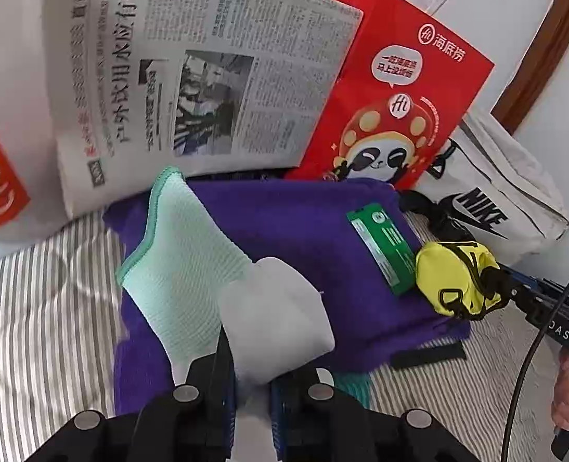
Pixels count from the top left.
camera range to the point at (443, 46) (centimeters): 29.7
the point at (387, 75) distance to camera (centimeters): 31.3
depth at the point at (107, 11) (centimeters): 16.5
